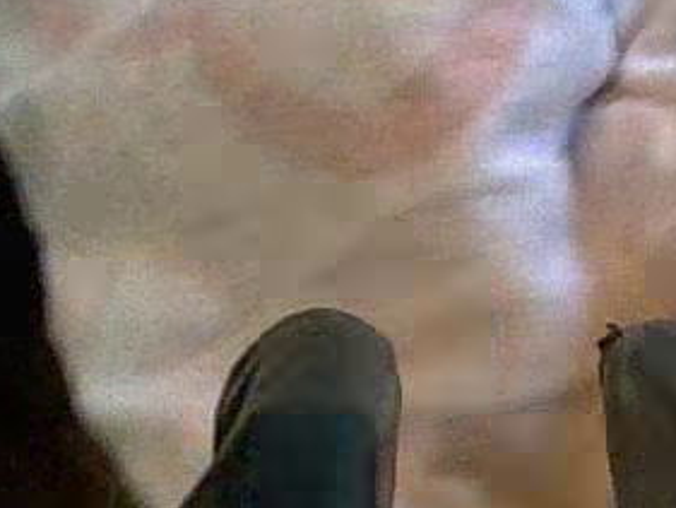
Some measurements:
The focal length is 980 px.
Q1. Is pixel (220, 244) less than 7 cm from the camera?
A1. No

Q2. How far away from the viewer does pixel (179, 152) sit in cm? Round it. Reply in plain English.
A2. Measured from the camera, pixel (179, 152) is 15 cm away.

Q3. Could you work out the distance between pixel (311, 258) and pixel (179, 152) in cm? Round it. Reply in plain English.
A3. Pixel (311, 258) and pixel (179, 152) sit about 3 cm from each other.

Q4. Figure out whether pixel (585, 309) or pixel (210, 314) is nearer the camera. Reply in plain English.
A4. Of pixel (210, 314) and pixel (585, 309), nearest the camera position is pixel (585, 309).

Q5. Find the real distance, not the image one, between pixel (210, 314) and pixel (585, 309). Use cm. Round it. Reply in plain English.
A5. A straight line from pixel (210, 314) to pixel (585, 309) would be 5 cm long.

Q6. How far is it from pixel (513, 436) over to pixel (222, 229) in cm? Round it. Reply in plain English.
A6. Going straight from pixel (513, 436) to pixel (222, 229) covers 5 cm.

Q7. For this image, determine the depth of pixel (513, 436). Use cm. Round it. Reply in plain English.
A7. Pixel (513, 436) has a depth from the camera of 12 cm.

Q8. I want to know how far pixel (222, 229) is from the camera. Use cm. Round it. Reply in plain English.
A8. The range from the camera to pixel (222, 229) is 15 cm.

